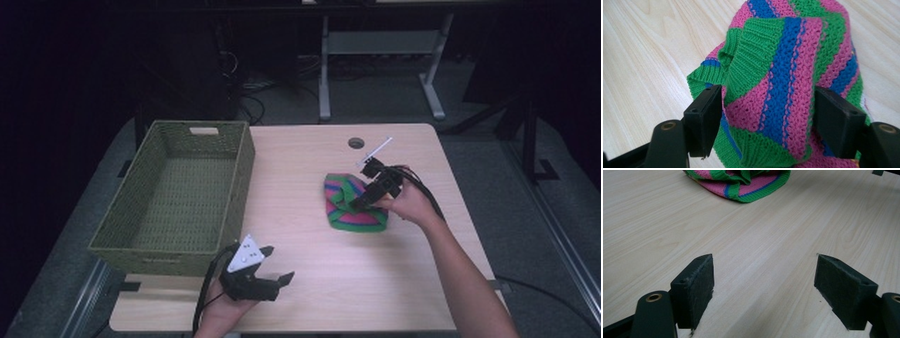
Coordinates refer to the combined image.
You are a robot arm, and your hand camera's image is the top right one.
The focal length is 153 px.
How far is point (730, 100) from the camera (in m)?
0.094
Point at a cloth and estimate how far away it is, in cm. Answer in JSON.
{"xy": [778, 70], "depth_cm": 8.5}
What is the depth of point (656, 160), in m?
0.048
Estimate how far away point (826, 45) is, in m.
0.084
